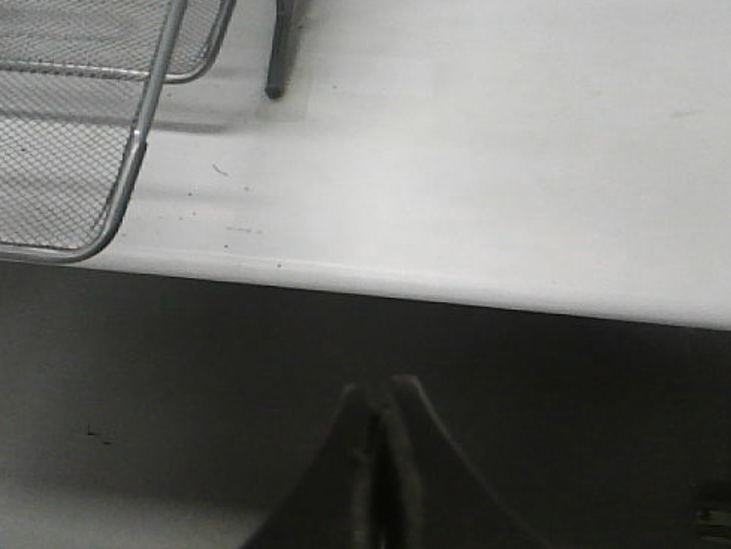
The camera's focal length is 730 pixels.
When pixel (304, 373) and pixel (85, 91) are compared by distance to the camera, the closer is pixel (85, 91).
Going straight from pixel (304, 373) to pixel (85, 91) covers 0.751 metres.
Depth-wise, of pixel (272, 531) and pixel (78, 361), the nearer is pixel (272, 531).
